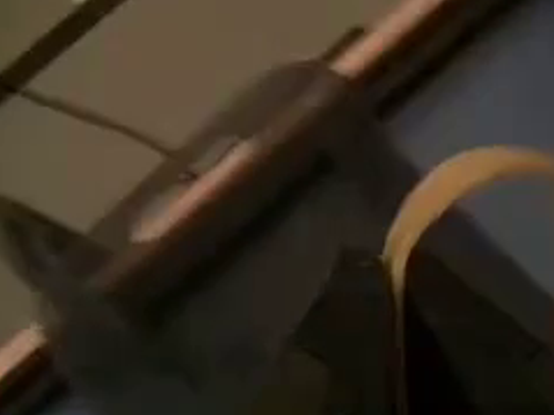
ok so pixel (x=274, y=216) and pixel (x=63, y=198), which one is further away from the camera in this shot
Pixel (x=63, y=198).

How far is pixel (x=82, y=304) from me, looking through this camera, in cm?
Roughly 31.7 centimetres.

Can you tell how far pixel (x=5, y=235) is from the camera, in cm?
Roughly 32.6 centimetres.

